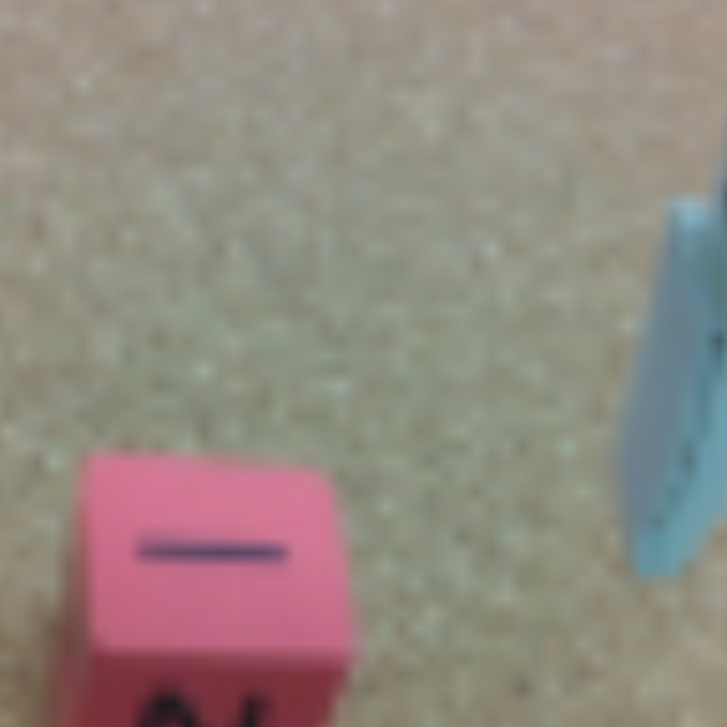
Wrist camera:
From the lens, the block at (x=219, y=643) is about 7.7 inches away.
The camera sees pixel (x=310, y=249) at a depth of 12.5 inches.
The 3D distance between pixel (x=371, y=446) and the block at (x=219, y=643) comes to 3.5 inches.
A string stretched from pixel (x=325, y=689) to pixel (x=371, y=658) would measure 1.7 inches.
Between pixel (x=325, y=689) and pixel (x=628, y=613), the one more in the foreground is pixel (x=325, y=689).
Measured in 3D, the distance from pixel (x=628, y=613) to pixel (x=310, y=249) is 3.9 inches.
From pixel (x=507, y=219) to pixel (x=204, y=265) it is 2.8 inches.
